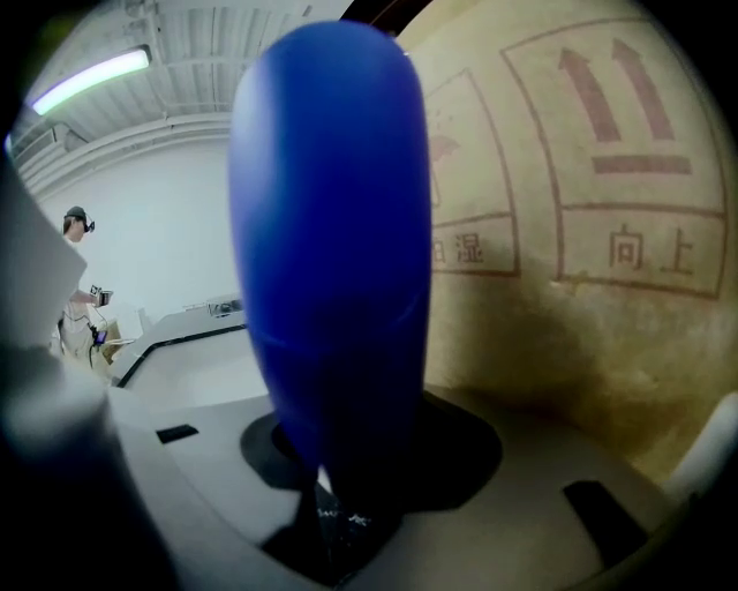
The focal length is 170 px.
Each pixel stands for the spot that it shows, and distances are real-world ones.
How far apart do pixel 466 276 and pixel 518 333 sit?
0.028 metres

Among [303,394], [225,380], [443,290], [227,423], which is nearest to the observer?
[303,394]

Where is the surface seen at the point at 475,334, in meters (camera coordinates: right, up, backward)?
(0.043, -0.016, -0.065)

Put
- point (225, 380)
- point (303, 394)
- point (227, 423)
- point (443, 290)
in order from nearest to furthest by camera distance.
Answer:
point (303, 394)
point (443, 290)
point (227, 423)
point (225, 380)

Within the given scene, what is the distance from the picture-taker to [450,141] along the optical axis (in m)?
0.045

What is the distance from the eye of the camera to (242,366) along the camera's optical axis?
25.1cm

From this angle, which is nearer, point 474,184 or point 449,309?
point 474,184

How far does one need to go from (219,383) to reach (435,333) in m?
0.312

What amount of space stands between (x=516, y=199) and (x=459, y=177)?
0.81 inches

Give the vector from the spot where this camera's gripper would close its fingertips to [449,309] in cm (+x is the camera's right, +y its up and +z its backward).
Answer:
(4.2, 4.6, 3.2)

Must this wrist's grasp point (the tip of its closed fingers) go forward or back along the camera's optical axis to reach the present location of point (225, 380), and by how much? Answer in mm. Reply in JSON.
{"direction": "forward", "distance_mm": 104}

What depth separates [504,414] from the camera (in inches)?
2.30

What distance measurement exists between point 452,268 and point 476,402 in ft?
0.227

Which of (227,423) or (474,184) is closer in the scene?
(474,184)

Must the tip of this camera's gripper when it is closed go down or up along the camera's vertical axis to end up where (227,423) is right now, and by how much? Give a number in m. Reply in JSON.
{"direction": "down", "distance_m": 0.093}

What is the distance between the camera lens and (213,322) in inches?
16.16

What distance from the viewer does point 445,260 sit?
2.65 inches

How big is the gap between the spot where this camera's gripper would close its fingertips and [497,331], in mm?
84

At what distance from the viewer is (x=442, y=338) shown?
0.276 ft

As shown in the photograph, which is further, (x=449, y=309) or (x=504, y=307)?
(x=449, y=309)

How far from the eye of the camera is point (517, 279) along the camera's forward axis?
0.147 feet

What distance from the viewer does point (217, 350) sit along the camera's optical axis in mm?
302

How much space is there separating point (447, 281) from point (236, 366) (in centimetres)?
35.1

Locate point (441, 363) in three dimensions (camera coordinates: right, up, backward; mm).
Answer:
(39, -38, -90)

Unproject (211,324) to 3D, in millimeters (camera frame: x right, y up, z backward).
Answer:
(-468, -89, -403)

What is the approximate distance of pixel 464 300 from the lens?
2.59 inches
